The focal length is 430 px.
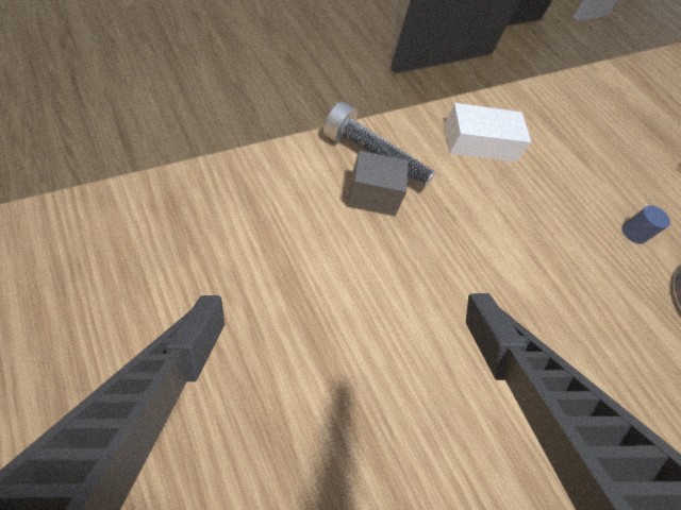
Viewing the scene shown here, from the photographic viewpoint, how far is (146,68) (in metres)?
1.483

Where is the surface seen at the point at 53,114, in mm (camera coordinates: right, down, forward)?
(-889, -437, 1318)

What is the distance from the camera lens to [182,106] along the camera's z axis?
142.1cm

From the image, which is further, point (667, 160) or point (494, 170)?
point (667, 160)

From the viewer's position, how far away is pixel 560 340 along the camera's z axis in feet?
0.977

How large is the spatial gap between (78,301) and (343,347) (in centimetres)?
16.4

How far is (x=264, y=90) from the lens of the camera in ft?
4.998

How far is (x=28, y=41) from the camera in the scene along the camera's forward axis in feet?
4.773

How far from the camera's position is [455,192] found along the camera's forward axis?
0.352 meters

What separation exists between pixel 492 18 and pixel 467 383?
181.3 centimetres

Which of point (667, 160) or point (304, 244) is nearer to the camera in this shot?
point (304, 244)

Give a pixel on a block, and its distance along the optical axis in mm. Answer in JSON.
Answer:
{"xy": [378, 183], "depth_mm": 302}

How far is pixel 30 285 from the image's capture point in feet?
0.845

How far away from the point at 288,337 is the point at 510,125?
0.864 ft

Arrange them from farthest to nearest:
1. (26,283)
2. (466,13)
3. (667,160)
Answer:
(466,13) → (667,160) → (26,283)

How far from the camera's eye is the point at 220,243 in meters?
0.293

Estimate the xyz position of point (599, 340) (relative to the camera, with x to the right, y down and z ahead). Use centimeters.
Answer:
(18.5, 6.1, 30.3)

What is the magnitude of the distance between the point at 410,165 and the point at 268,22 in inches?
66.24

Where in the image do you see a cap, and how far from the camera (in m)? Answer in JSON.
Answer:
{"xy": [646, 224], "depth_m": 0.340}

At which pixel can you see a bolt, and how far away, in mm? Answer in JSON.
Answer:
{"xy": [348, 126], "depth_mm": 342}
